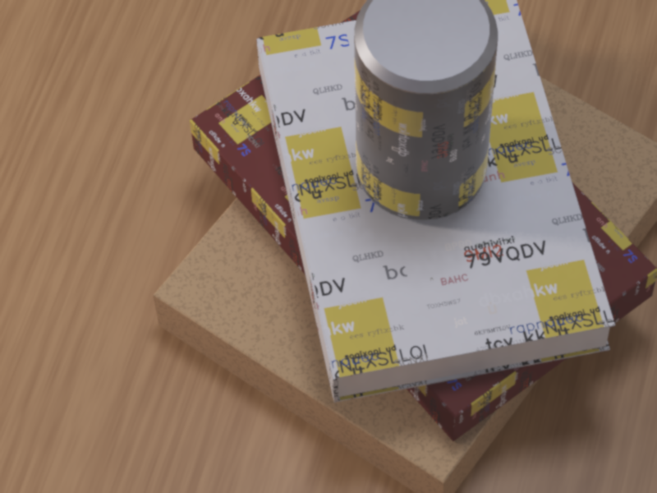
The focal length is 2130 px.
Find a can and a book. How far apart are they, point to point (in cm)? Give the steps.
Can: pixel (424, 103), depth ≈ 96.8 cm
Book: pixel (443, 271), depth ≈ 105.0 cm
Gap across the image ≈ 7.9 cm
Depth gap = 105.0 - 96.8 = 8.2 cm
Distance = √(gap across the image² + depth gap²) = √(7.9² + 8.2²) = 11.4 cm
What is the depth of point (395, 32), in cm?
97.3
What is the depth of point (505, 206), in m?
1.068
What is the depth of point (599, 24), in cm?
123.5
